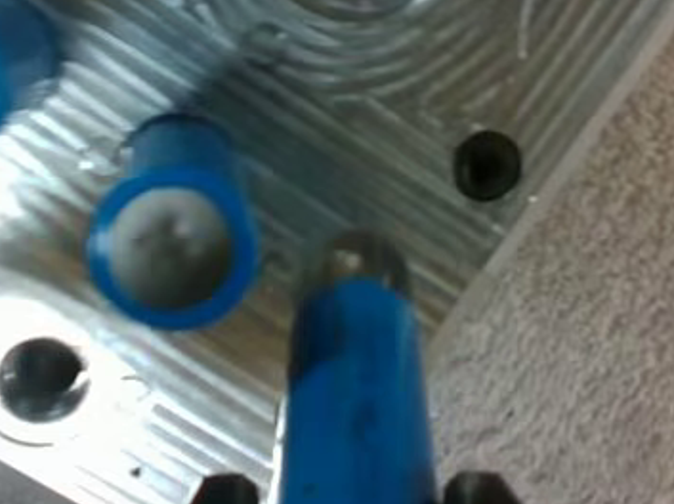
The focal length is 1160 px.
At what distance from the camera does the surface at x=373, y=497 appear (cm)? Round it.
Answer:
about 10 cm
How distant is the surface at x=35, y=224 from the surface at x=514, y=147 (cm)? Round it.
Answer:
about 7 cm
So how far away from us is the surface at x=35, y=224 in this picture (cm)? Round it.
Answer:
about 16 cm
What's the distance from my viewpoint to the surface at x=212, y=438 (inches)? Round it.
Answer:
about 7 in
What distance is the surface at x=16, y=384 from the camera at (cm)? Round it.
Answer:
about 17 cm
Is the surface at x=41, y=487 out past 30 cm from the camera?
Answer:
no
